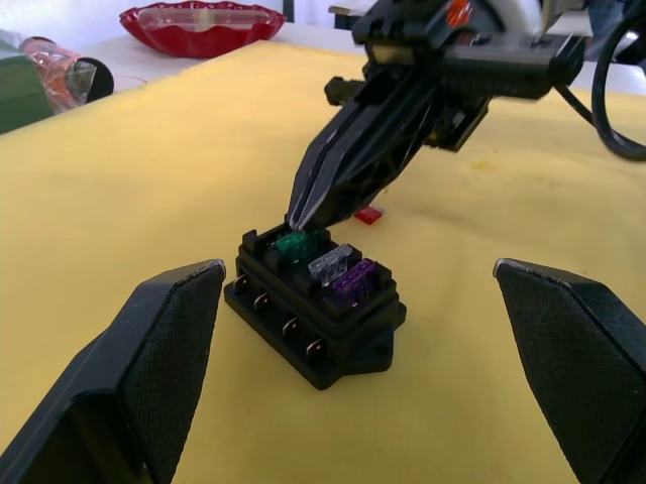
1. How long is the green fuse at (297,246) at its longest point? Measure in centimeters. Digits only.
1.7
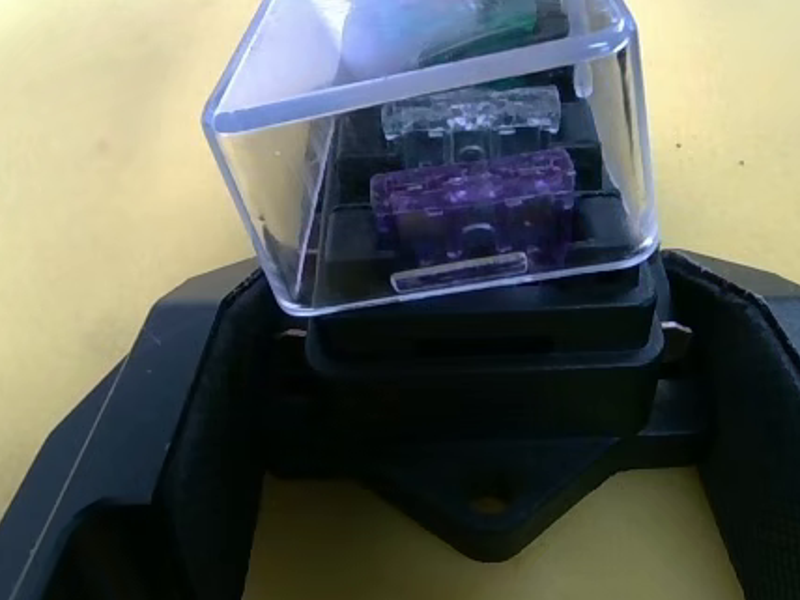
2. How long is the pinkish-purple fuse at its longest point? Measure in centimeters. Digits only.
2.0
